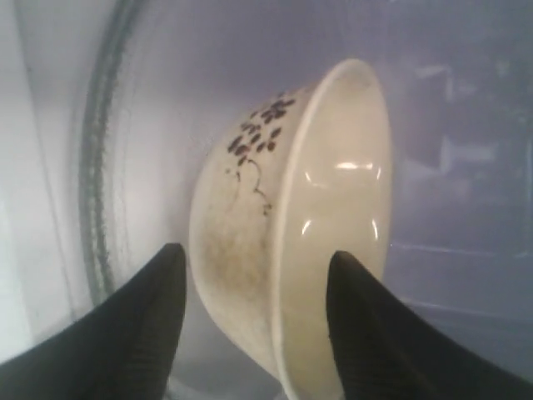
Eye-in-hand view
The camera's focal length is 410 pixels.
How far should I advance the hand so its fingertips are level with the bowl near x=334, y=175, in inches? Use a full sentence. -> The axial distance from the jaws to the bowl near x=334, y=175 is 3.1 inches.
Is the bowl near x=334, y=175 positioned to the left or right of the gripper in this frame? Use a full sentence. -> The lateral correction needed for the bowl near x=334, y=175 is to the right.
